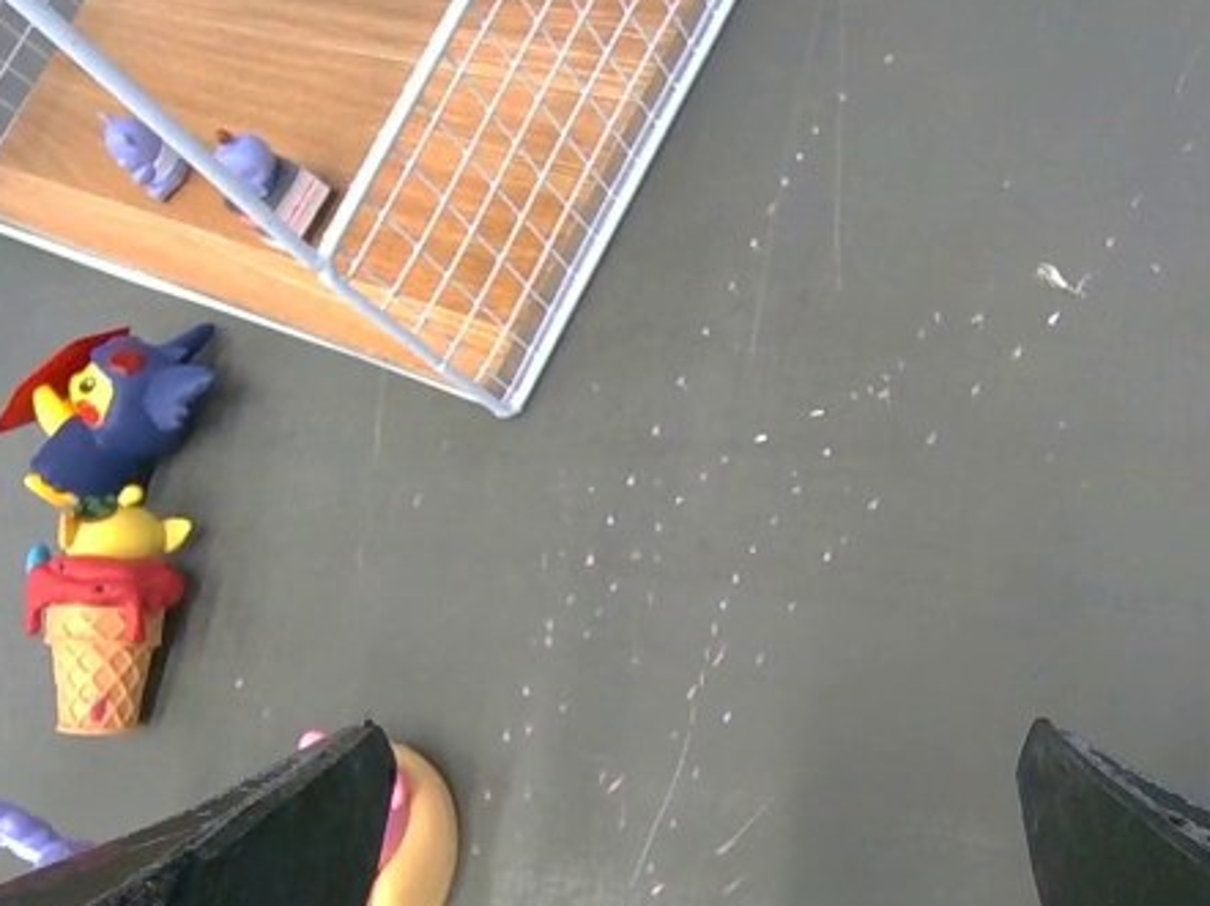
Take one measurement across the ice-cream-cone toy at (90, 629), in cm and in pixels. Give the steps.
Physical size ~ 7.3 cm
Edges: (58, 722), (138, 492)
Apparent size = sqrt((138 - 58)**2 + (722 - 492)**2) = 244 px
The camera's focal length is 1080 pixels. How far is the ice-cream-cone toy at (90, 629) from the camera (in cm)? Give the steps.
Depth = focal length * physical size / apparent size = 1080 * 7.3 / 244 = 32.3 cm
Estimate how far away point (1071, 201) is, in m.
0.262
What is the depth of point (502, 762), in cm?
28.1
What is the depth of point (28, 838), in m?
0.239
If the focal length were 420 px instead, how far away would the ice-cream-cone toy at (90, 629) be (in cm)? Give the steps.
Depth = focal length * physical size / apparent size = 420 * 7.3 / 244 = 12.6 cm
